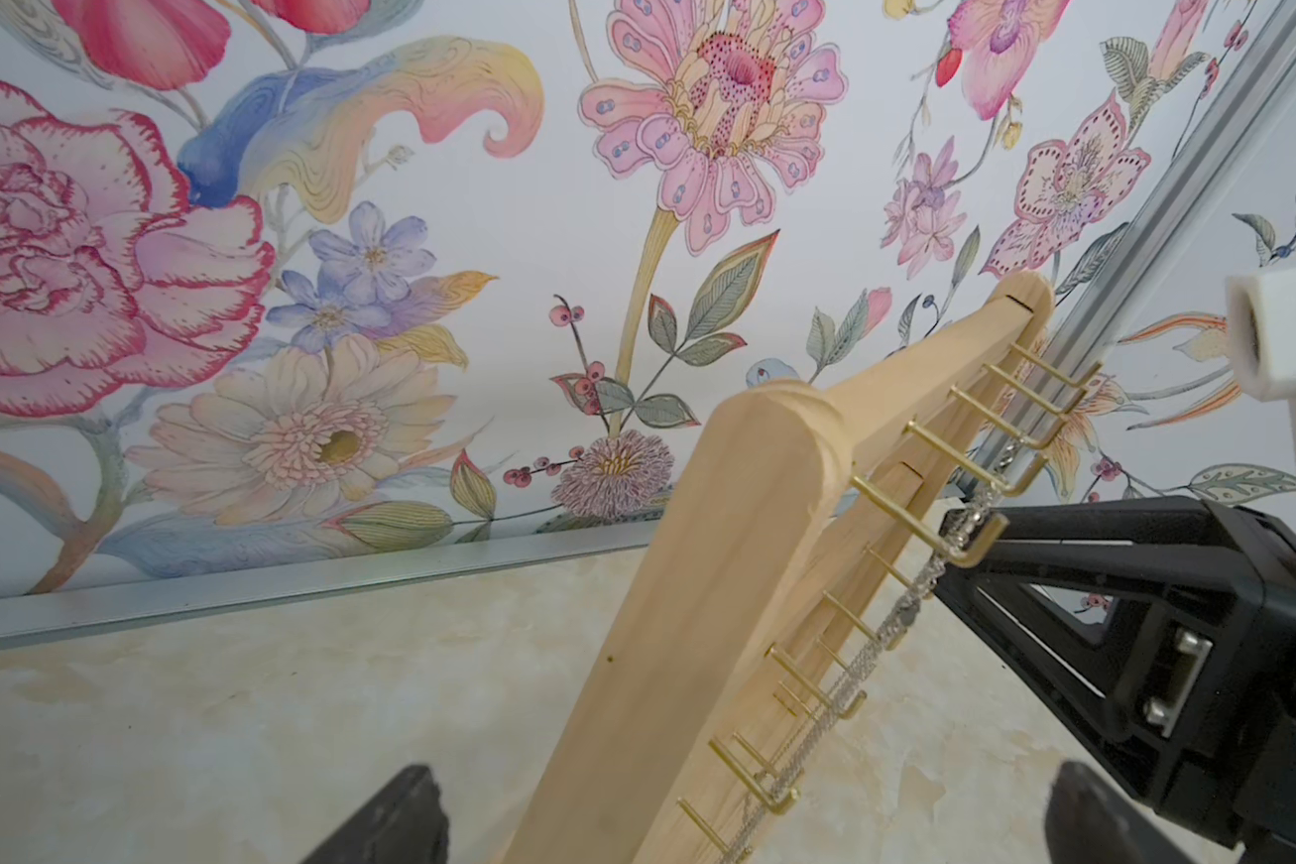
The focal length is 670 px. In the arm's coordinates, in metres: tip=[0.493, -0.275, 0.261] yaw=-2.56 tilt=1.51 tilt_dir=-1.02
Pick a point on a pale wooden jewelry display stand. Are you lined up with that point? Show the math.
Pale wooden jewelry display stand: pixel (708, 707)
Spot straight below the gripper: below the picture
Offset right in the picture ≈ -0.001 m
Offset up in the picture ≈ 0.027 m
Picture right, in the arm's axes = (cos(yaw), sin(yaw)) = (cos(-2.56), sin(-2.56)) = (-0.836, -0.549)
Picture up, in the arm's axes = (-sin(yaw), cos(yaw)) = (0.549, -0.836)
Move = offset right * picture right + offset up * picture up = -0.001 * (-0.836, -0.549) + 0.027 * (0.549, -0.836) = (0.016, -0.022) m
Goal = tip + move = (0.493, -0.275) + (0.016, -0.022) = (0.509, -0.297) m
Distance to move = sqrt(0.016^2 + (-0.022)^2) = 0.027 m
Lined up (within 0.02 m)? 0.027 >= 0.02, so no
